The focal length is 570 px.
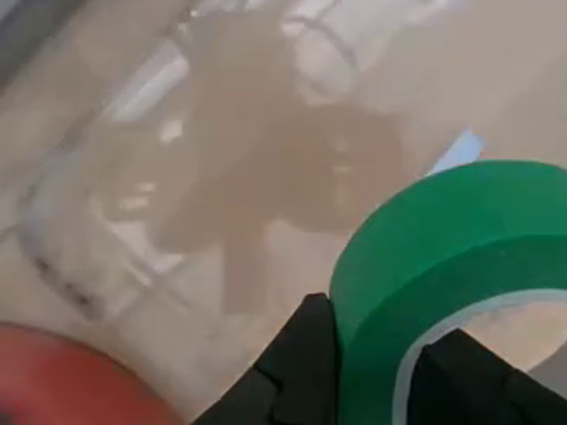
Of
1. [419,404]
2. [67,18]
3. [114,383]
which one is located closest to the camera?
[419,404]

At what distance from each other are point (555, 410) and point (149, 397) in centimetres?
16.0

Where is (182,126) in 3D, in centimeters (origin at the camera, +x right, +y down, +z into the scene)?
(-3.1, -2.6, 17.6)

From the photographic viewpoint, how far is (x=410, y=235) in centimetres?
8.5

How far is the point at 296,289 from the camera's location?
0.19 metres

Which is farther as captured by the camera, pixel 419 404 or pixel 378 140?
pixel 378 140

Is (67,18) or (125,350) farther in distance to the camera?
(125,350)

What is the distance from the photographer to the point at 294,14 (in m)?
0.17

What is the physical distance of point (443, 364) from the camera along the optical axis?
0.07m

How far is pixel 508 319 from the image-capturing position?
7.91 inches

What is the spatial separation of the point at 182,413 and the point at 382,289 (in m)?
0.14

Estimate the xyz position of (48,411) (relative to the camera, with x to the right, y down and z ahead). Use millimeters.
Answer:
(-69, 59, 169)

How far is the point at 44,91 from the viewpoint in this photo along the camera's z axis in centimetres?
17.0

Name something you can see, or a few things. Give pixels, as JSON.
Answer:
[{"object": "green tape roll", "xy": [513, 308]}]

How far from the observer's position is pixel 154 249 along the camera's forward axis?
7.34 inches

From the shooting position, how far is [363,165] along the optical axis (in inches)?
7.23

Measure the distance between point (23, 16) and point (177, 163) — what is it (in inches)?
2.34

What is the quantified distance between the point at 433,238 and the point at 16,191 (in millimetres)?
142
